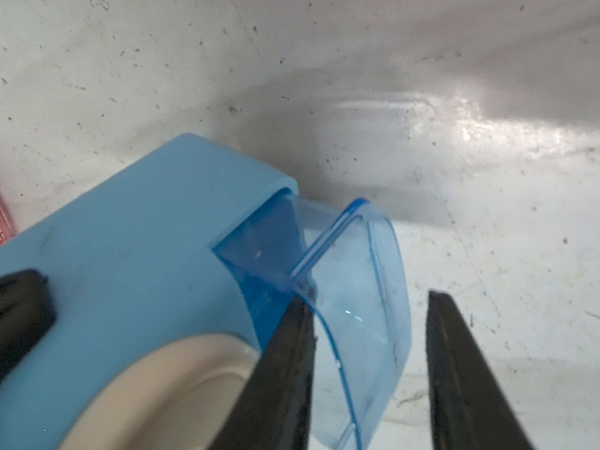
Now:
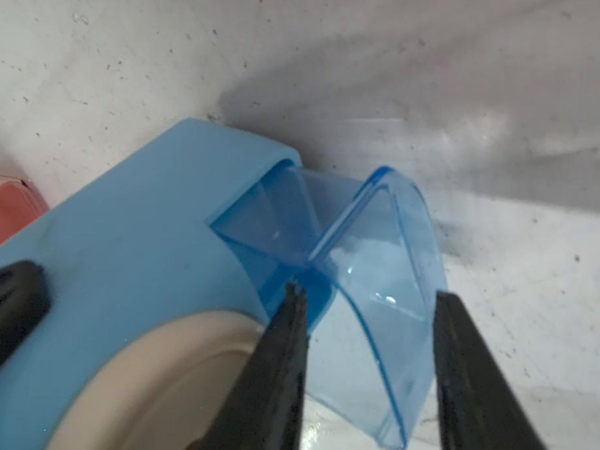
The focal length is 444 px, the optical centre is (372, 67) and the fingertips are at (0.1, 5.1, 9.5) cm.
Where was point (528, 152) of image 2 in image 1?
[536, 150]
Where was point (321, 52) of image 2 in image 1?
[362, 54]
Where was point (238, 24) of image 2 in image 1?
[281, 23]
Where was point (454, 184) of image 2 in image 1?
[467, 176]
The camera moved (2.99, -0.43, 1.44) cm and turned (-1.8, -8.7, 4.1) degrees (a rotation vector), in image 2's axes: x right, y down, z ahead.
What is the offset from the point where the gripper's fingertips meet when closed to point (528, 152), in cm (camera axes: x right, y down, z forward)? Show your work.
In image 1: (536, 150)
Lens distortion: small
With the camera's turn undone = (536, 150) rotated by (1.8, 8.7, -4.1) degrees = (622, 126)
Shift in x = 622 - 528 = 94 px
Pixels from centre = 622 - 372 = 250 px
Depth = (focal length · move right - pixels from centre · move ahead) / shift = (444 · 2.99 - 250 · 1.44) / 94 = (1327.56 - 360) / 94 = 967.56 / 94 = 10.3 cm
Right of the camera ≈ 3.6 cm
Down from the camera ≈ 1.8 cm
From the fingertips = (right, down, depth) - fingertips = (3.6, 1.8, 10.3) - (0.1, 5.1, 9.5) = (3.5, -3.3, 0.8) cm
Would closing now pinch that exact spot? no
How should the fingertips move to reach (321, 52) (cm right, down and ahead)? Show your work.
In image 1: (362, 54)
Lens distortion: small
With the camera's turn undone = (362, 54) rotated by (1.8, 8.7, -4.1) degrees = (428, 38)
Shift in x = 428 - 321 = 107 px
Pixels from centre = 428 - 372 = 56 px
Depth = (focal length · move right - pixels from centre · move ahead) / shift = (444 · 2.99 - 56 · 1.44) / 107 = (1327.56 - 80.64) / 107 = 1246.92 / 107 = 11.7 cm
Right of the camera = (x - centre x) · depth / focal length = (321 - 372) · 11.7 / 444 = -1.3 cm
Down from the camera = (y - centre y) · depth / focal length = (52 - 67) · 11.7 / 444 = -0.4 cm
From the fingertips = (right, down, depth) - fingertips = (-1.3, -0.4, 11.7) - (0.1, 5.1, 9.5) = (-1.4, -5.5, 2.2) cm
Would closing now pinch that exact spot? no
